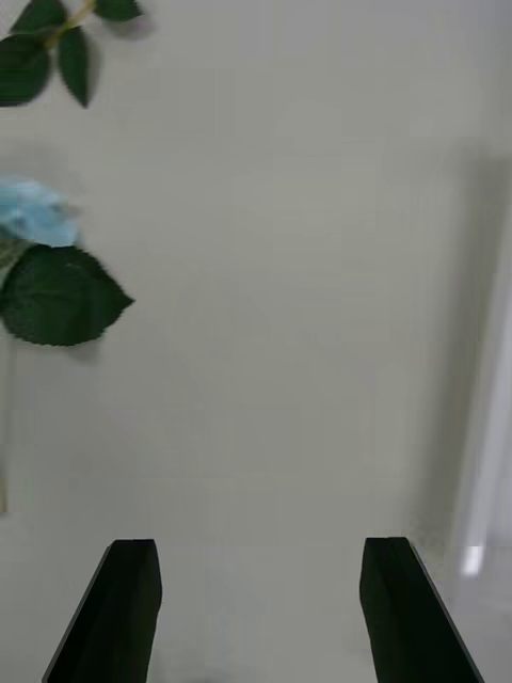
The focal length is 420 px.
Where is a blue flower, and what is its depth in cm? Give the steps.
Pixel: (31, 213)
Opposite edges: (39, 184), (39, 243)
Size in the image = 243 - 184 = 59 px
Physical size ≈ 4.8 cm
Distance = focal length × physical size / size in the image = 420 × 4.8 / 59 = 34.2 cm
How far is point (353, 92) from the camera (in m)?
0.293
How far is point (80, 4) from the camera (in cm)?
32.8
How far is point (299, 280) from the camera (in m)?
0.315
